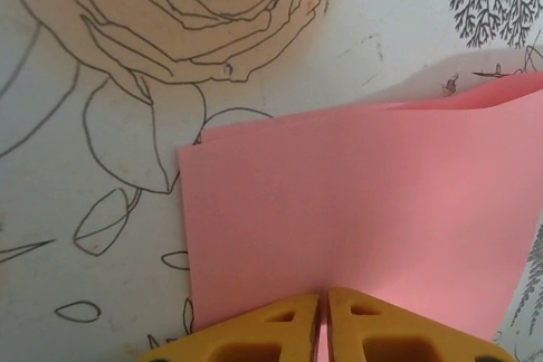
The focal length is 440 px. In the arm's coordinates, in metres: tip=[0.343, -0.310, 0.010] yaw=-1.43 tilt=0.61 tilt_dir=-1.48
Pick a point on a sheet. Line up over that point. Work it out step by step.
Sheet: pixel (373, 203)
Going straight down, the gripper lands at: (318, 308)
Gap right in the image ≈ 0.011 m
Gap up in the image ≈ 0.025 m
Image right, in the arm's axes = (cos(yaw), sin(yaw)) = (cos(-1.43), sin(-1.43)) = (0.140, -0.990)
Image up, in the arm's axes = (-sin(yaw), cos(yaw)) = (0.990, 0.140)
Move = gap right × image right + gap up × image up = 0.011 × (0.140, -0.990) + 0.025 × (0.990, 0.140) = (0.026, -0.007) m
Target = tip + move = (0.343, -0.310) + (0.026, -0.007) = (0.369, -0.317) m
Distance to move = √(0.026² + (-0.007)²) = 0.027 m
Lined up before the move (within 0.02 m)? 0.027 ≥ 0.02, so no
